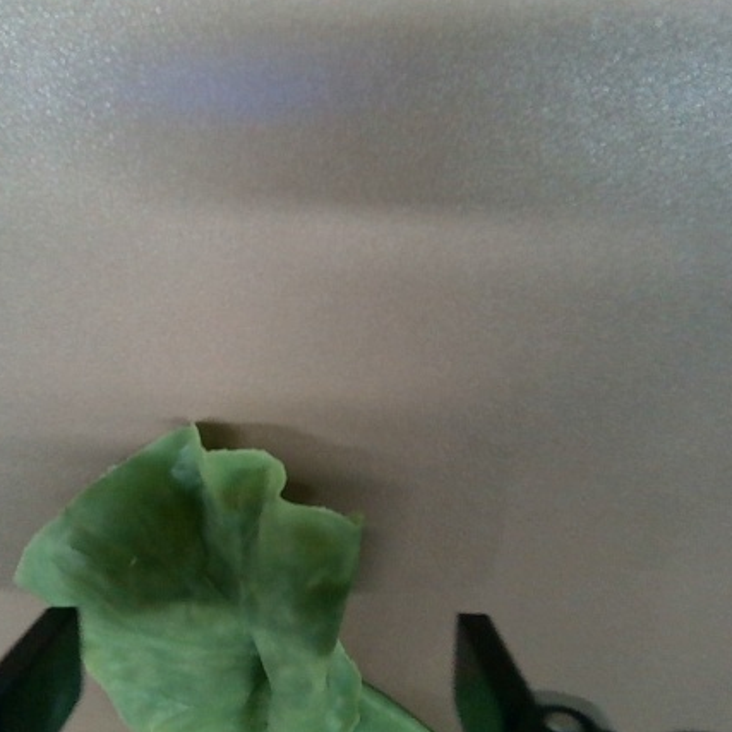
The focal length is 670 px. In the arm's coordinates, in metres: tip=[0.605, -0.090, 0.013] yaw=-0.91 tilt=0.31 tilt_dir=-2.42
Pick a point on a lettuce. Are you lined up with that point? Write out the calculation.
Lettuce: at (211, 619)
Going straight down, the gripper lands at: (268, 647)
Gap right in the image: about -0.013 m
Gap up in the image: about 0.010 m
Image right, in the arm's axes = (cos(yaw), sin(yaw)) = (cos(-0.91), sin(-0.91)) = (0.614, -0.790)
Image up, in the arm's axes = (-sin(yaw), cos(yaw)) = (0.790, 0.614)
Move = gap right * image right + gap up * image up = -0.013 * (0.614, -0.790) + 0.010 * (0.790, 0.614) = (0.000, 0.016) m
Goal = tip + move = (0.605, -0.090) + (0.000, 0.016) = (0.605, -0.074) m
Distance to move = sqrt(0.000^2 + 0.016^2) = 0.016 m
Lined up (within 0.02 m)? 0.016 < 0.02, so yes
